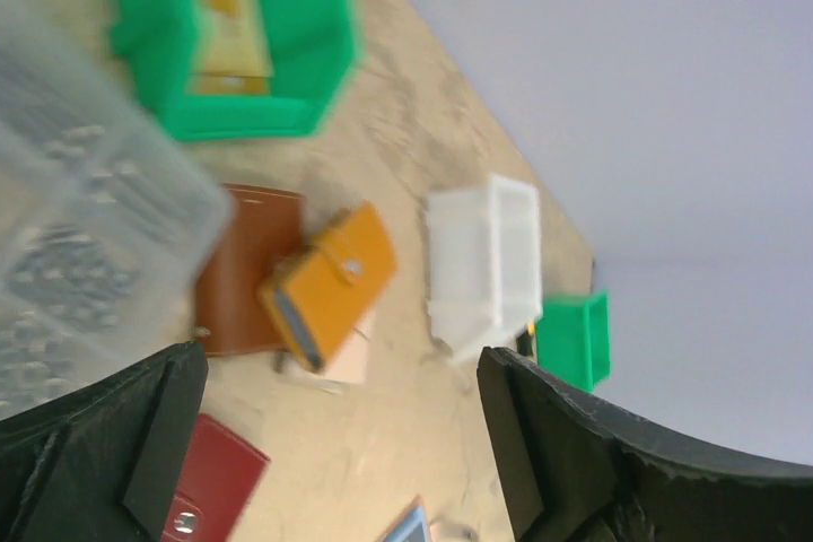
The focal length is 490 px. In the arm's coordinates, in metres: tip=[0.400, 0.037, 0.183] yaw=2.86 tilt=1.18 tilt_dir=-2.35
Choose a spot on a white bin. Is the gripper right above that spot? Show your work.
White bin: pixel (483, 226)
Where the gripper would land: (125, 341)
Offset right in the image ≈ 0.303 m
Offset up in the image ≈ 0.103 m
Image right, in the arm's axes = (cos(yaw), sin(yaw)) = (cos(2.86), sin(2.86)) = (-0.961, 0.278)
Image up, in the arm's axes = (-sin(yaw), cos(yaw)) = (-0.278, -0.961)
Move = offset right × image right + offset up × image up = 0.303 × (-0.961, 0.278) + 0.103 × (-0.278, -0.961) = (-0.320, -0.015) m
New position = tip + move = (0.400, 0.037) + (-0.320, -0.015) = (0.080, 0.022) m
Distance to move = √((-0.320)² + (-0.015)²) = 0.320 m
Lined up (within 0.02 m)? 0.320 ≥ 0.02, so no
